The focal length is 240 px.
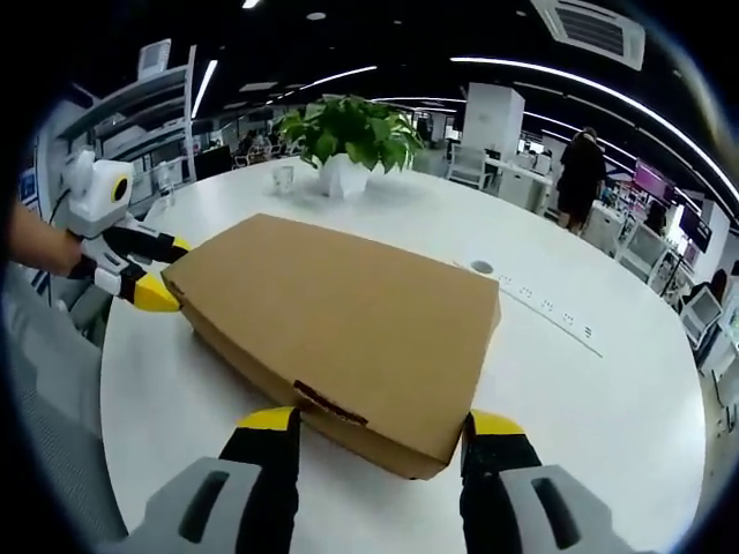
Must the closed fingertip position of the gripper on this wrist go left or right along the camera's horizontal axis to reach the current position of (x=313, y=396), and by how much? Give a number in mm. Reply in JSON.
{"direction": "left", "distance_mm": 41}

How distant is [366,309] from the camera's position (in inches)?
5.72

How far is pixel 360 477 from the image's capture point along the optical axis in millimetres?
146

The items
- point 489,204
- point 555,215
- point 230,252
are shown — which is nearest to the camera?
point 230,252

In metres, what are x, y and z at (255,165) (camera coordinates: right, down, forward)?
(-0.799, -0.857, 1.270)

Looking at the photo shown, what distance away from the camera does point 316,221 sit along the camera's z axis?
498 millimetres

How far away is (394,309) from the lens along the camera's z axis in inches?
5.77

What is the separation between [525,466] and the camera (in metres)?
0.054

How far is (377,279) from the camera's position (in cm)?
16.9

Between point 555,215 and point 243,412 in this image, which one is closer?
point 243,412

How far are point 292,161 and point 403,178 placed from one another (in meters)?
0.862

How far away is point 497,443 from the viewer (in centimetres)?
7.2

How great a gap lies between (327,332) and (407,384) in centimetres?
5.1

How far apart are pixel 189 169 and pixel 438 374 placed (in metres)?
2.258

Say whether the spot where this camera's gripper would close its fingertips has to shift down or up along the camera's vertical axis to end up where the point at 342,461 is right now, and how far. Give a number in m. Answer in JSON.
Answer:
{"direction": "down", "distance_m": 0.070}

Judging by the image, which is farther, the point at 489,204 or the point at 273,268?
the point at 489,204

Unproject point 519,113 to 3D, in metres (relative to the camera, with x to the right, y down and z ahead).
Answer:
(3.103, -4.080, 3.576)

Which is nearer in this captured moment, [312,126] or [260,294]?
[260,294]

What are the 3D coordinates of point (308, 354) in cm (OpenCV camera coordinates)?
(-3.5, 2.9, 11.8)

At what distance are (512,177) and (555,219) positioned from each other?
2.380 ft

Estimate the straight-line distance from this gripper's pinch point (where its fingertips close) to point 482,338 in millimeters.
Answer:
59

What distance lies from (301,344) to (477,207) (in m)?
0.723

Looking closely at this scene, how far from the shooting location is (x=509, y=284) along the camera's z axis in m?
0.354

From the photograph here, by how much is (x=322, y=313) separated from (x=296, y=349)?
29mm

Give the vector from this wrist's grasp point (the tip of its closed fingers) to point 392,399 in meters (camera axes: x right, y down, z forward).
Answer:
(-0.005, -0.010, -0.026)

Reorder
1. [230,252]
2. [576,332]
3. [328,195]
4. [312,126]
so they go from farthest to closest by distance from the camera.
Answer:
[328,195] > [312,126] > [576,332] > [230,252]

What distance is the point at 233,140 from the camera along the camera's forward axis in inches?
180.01
